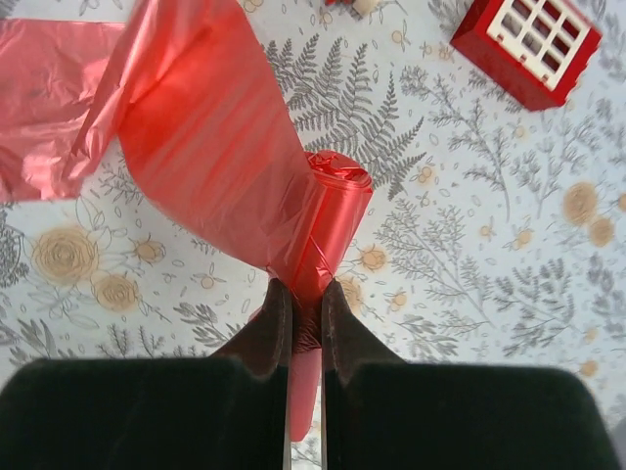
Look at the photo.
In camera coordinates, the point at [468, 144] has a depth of 32.1 centimeters.
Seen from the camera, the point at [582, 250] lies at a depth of 36.6 centimeters.
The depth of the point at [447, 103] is 31.0 centimeters.
